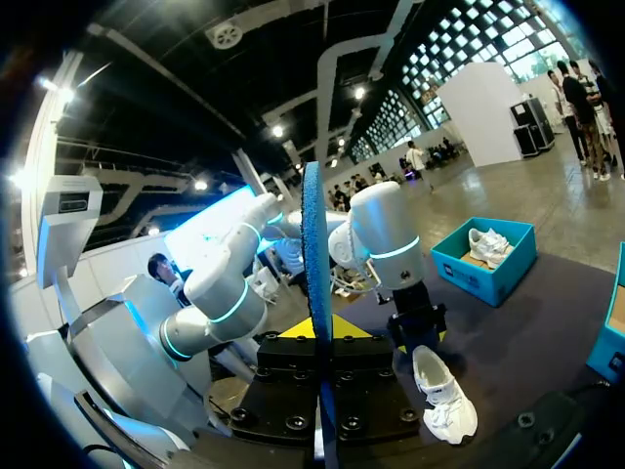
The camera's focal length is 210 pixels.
**Find the depth of the surface at (292, 188). (in m) Answer in a sentence.**
From the viewpoint of this photo, the surface at (292, 188) is 6.87 m away.

**Depth to the surface at (223, 321), please. (in m) Answer in a sentence.**
By my estimate, the surface at (223, 321) is 0.35 m from the camera.

**Please tell me whether the surface at (292, 96) or the surface at (294, 183) is farther from the camera. Answer in a sentence.**
From the camera's viewpoint, the farther of the surface at (292, 96) and the surface at (294, 183) is the surface at (294, 183).

**Distance of the surface at (277, 274) from the lens? (in m) Answer in a sentence.**
The surface at (277, 274) is at a depth of 5.01 m.

**Is the camera more than 4 m away from the surface at (182, 261)? (yes/no)**
No

**The surface at (277, 274) and the surface at (292, 188): distance? (in m) Reply in plain English.**
Straight-line distance, the surface at (277, 274) to the surface at (292, 188): 3.23 m.

**How far is the surface at (215, 303) from where the picture was taken? (in m) Answer in a sentence.**
The surface at (215, 303) lies at roughly 0.34 m from the camera.

**Measure how far the surface at (215, 303) and the surface at (294, 183) are from each other. (in m) Answer in a sentence.**
As the crow flies, the surface at (215, 303) to the surface at (294, 183) is 6.92 m.

